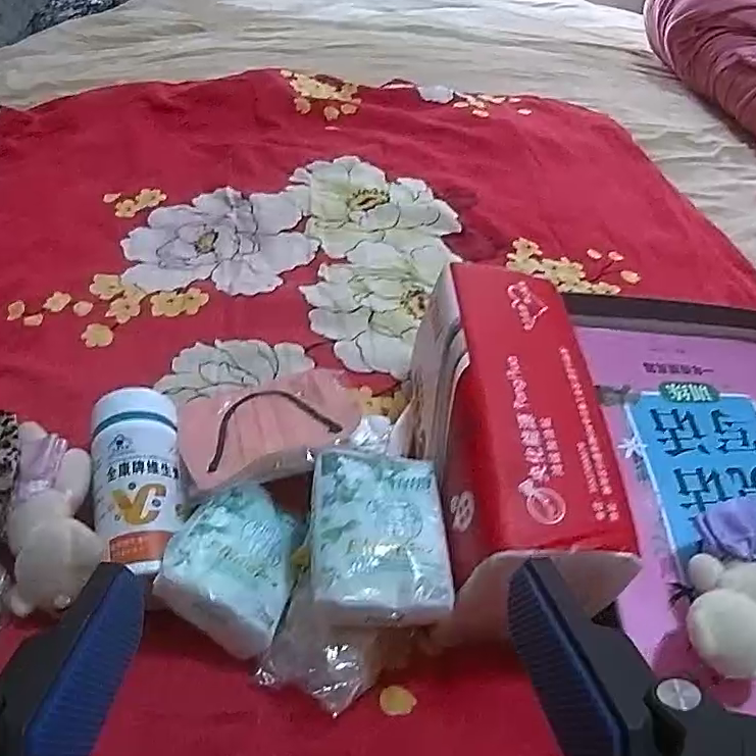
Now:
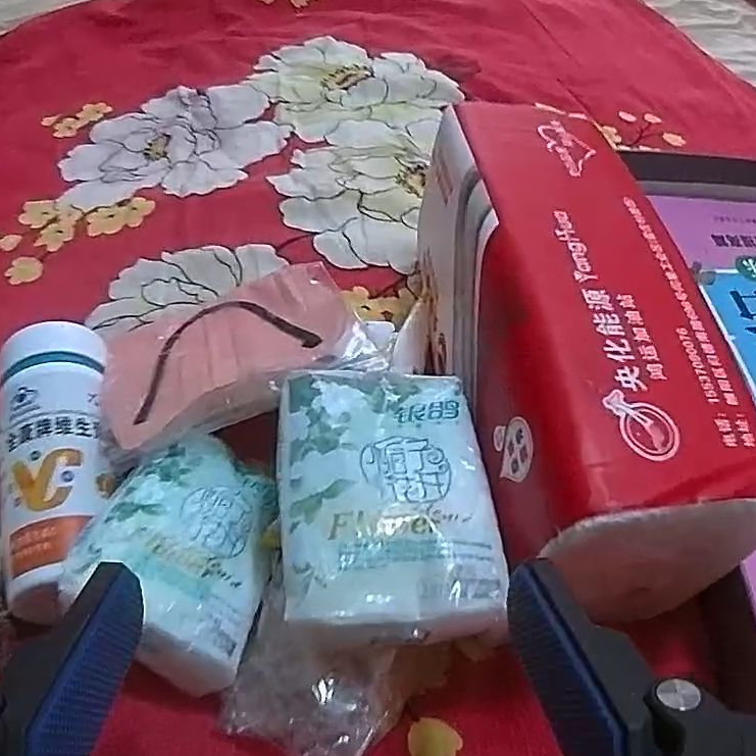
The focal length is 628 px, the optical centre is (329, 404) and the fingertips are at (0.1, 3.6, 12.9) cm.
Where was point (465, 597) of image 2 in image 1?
[425, 596]
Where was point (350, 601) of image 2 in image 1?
[356, 591]
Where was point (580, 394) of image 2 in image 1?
[504, 480]
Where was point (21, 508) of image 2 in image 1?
[120, 522]
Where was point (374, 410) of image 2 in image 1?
[376, 479]
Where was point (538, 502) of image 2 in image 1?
[472, 543]
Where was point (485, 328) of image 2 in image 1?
[452, 432]
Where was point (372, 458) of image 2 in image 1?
[374, 508]
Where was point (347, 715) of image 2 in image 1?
[346, 669]
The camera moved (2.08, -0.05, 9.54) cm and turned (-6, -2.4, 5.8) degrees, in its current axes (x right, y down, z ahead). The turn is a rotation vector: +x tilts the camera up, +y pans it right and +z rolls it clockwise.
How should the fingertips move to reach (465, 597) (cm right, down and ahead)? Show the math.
In image 1: (425, 596)
Lens distortion: small
Corrected for the turn = (425, 596) rotated by (6, 2.4, -5.8) degrees = (465, 516)
Shift in y = 516 − 597 = -81 px
Pixels from centre = 516 − 404 = 112 px
Depth = (focal length × move down − pixels from centre × move ahead) ÷ shift = (628 × (-0.05) − 112 × 9.54) ÷ (-81) = (-31.4 − 1068.48) ÷ (-81) = -1099.88 ÷ (-81) = 13.6 cm
Right of the camera ≈ 3.1 cm
Down from the camera ≈ 4.4 cm
From the fingertips = (right, down, depth) − fingertips = (3.1, 4.4, 13.6) − (0.1, 3.6, 12.9) = (3.0, 0.8, 0.7) cm
Between the fingers? maybe
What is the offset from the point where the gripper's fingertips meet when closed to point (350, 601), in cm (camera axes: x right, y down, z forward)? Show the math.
In image 1: (356, 591)
Lens distortion: small
Corrected for the turn = (356, 591) rotated by (6, 2.4, -5.8) degrees = (396, 517)
Shift in y = 517 − 601 = -84 px
Pixels from centre = 517 − 404 = 113 px
Depth = (focal length × move down − pixels from centre × move ahead) ÷ shift = (628 × (-0.05) − 113 × 9.54) ÷ (-84) = (-31.4 − 1078.02) ÷ (-84) = -1109.42 ÷ (-84) = 13.2 cm
Right of the camera ≈ 0.5 cm
Down from the camera ≈ 4.3 cm
From the fingertips = (right, down, depth) − fingertips = (0.5, 4.3, 13.2) − (0.1, 3.6, 12.9) = (0.4, 0.7, 0.3) cm
Between the fingers? yes
